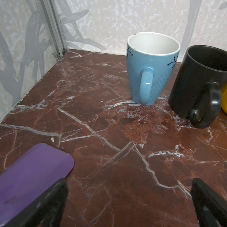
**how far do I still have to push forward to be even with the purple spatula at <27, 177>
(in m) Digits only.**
0.038

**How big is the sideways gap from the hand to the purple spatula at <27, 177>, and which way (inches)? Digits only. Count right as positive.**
-4.5

